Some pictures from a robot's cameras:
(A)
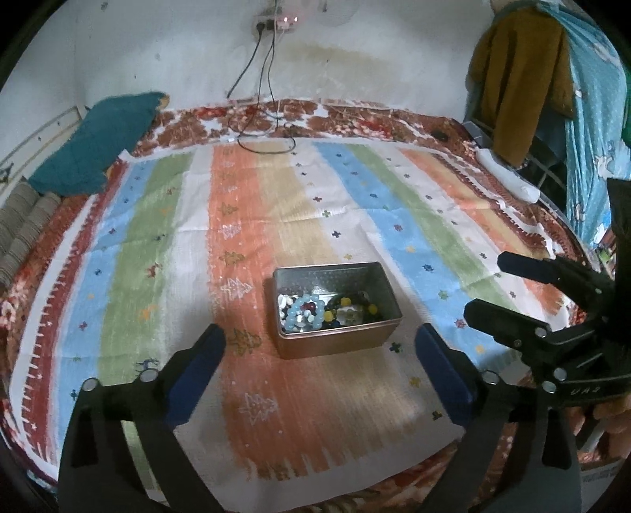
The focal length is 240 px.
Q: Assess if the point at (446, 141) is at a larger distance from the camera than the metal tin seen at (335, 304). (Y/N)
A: Y.
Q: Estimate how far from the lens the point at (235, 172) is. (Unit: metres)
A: 0.547 metres.
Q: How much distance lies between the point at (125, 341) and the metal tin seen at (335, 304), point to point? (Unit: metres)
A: 0.303 metres.
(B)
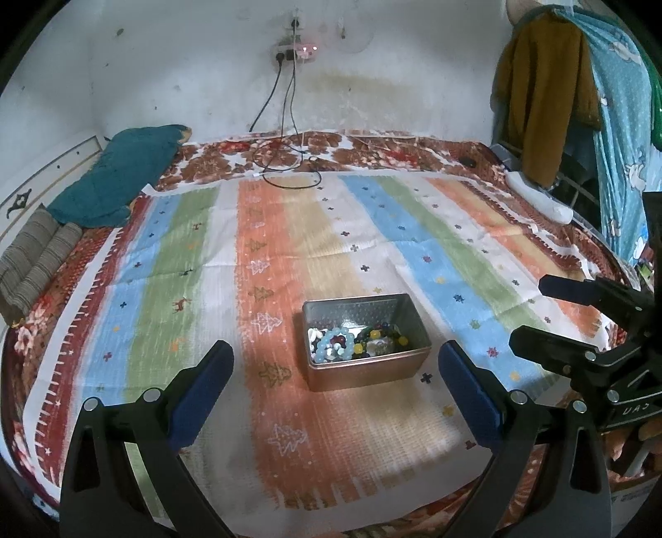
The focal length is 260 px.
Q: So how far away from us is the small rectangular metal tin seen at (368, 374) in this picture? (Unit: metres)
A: 0.274 metres.
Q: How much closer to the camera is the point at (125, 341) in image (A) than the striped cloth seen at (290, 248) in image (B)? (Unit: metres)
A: 0.256 metres.
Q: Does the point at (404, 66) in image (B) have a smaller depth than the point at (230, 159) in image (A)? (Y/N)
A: N.
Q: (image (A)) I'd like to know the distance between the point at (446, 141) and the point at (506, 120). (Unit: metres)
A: 0.364 metres.
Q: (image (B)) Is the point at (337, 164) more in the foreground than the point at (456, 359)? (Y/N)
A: N.
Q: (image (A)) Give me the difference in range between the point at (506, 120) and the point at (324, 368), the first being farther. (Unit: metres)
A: 0.489 metres.
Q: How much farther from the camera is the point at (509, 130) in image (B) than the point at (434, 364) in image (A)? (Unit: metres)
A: 0.906 metres.
